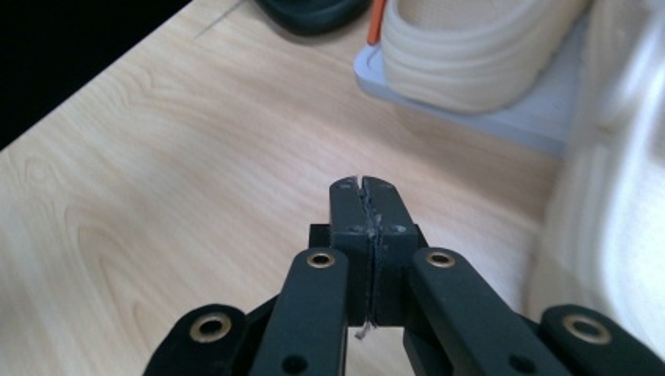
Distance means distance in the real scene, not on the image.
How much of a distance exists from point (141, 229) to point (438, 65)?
0.20 m

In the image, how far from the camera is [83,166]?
0.28 meters

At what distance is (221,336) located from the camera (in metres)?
0.05

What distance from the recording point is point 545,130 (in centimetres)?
17.0

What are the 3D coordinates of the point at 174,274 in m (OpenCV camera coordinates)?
(-0.090, 0.050, 0.195)

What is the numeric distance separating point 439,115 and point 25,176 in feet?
1.11

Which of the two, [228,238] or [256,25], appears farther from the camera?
[256,25]

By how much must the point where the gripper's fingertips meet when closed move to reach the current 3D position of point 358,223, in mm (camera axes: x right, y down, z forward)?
(-2, 2, -31)

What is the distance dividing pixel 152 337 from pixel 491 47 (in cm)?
21.9

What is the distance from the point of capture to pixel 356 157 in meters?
0.21

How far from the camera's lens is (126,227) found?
0.23m

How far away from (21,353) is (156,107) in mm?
193

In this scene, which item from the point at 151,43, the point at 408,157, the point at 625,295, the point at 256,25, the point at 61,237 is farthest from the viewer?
the point at 151,43

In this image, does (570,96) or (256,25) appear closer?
(570,96)

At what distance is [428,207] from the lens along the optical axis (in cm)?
17.7

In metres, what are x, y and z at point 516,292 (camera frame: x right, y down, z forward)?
(0.079, 0.045, 0.145)

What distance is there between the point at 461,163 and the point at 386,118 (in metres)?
0.06

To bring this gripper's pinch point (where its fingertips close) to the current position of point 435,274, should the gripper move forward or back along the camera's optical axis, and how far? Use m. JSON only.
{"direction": "back", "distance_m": 0.045}

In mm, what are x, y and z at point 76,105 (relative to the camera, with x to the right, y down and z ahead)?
(-250, -80, 331)

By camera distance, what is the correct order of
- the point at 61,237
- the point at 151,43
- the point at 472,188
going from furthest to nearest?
the point at 151,43, the point at 61,237, the point at 472,188

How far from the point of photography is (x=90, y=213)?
0.24 m

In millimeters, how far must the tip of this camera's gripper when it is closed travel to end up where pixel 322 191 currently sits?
88

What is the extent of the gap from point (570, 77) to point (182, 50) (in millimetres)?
323

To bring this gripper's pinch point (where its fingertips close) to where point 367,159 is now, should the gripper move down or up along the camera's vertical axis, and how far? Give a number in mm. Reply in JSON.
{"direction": "up", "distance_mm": 24}

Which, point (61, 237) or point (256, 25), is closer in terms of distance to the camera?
point (61, 237)

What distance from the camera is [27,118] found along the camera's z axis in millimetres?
355

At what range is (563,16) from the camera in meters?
0.15
